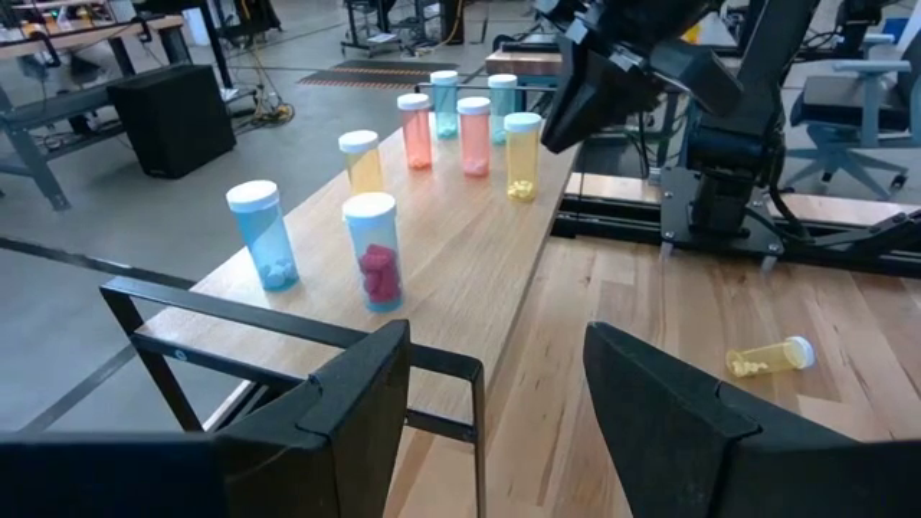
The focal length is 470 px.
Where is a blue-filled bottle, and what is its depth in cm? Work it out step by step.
Pixel: (442, 78)
Endpoints: (443, 71), (443, 138)
Apparent span = 138 - 71 = 67 px
Actual span ≈ 6.3 cm
Depth = focal length · actual span / apparent span = 470 · 6.3 / 67 = 44.2 cm
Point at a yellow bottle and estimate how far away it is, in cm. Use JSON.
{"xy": [787, 354], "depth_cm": 38.3}
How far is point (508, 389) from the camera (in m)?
0.384
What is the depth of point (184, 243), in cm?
212.8
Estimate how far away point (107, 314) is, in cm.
174.2
